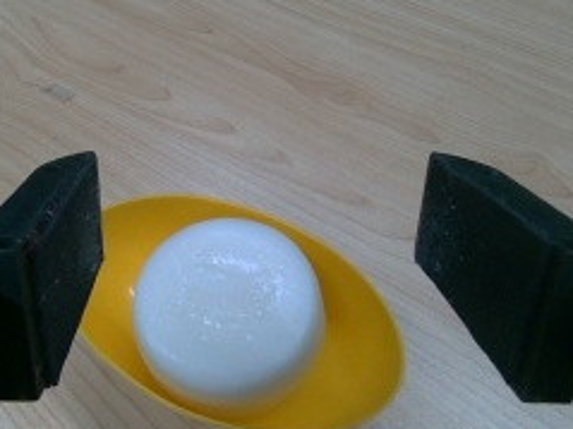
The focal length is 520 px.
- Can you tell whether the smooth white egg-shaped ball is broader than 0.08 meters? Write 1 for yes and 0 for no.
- 0
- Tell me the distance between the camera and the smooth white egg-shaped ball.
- 0.171 meters.
